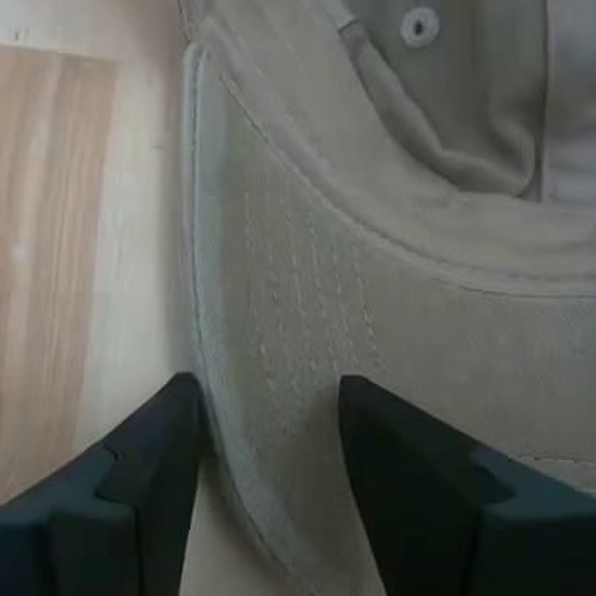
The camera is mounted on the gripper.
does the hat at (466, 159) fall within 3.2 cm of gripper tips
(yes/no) no
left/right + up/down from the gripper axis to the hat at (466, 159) 4.5 cm right and 4.3 cm up
